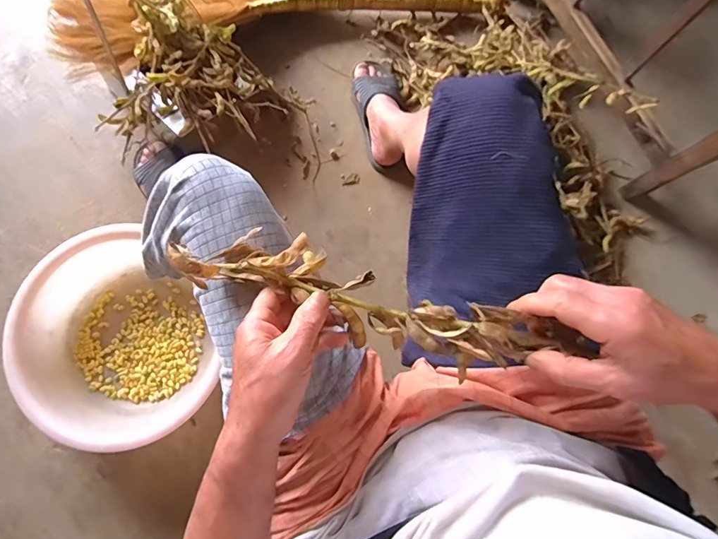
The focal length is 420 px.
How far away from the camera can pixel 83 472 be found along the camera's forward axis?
70.2 centimetres

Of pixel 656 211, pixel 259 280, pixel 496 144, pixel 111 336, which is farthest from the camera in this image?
pixel 656 211

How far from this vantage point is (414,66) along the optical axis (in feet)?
3.211

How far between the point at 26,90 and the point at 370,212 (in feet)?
2.641

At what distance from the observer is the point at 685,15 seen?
0.763 m

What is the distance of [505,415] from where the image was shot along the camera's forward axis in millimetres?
423

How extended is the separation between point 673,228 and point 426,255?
733 millimetres

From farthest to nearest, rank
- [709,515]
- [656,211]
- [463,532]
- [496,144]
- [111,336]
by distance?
[656,211], [709,515], [111,336], [496,144], [463,532]

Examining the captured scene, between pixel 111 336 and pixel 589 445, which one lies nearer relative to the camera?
pixel 589 445

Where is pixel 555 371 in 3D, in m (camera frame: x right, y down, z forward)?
(0.152, 0.081, 0.358)

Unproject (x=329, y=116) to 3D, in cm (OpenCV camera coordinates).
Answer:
(-7.1, -33.7, 93.6)

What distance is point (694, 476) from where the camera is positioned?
2.804 ft

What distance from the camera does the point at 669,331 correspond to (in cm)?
32.3

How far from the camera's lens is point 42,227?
790 millimetres

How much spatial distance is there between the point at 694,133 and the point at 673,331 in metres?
0.975

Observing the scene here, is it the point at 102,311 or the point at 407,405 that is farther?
the point at 102,311

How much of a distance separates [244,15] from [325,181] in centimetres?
38.4

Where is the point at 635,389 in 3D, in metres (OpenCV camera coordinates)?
(0.196, 0.087, 0.333)

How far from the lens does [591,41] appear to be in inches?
35.76

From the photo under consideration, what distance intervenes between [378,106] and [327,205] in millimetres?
219

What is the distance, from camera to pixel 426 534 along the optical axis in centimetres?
32.1

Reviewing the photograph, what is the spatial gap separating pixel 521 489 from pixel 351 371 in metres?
0.179
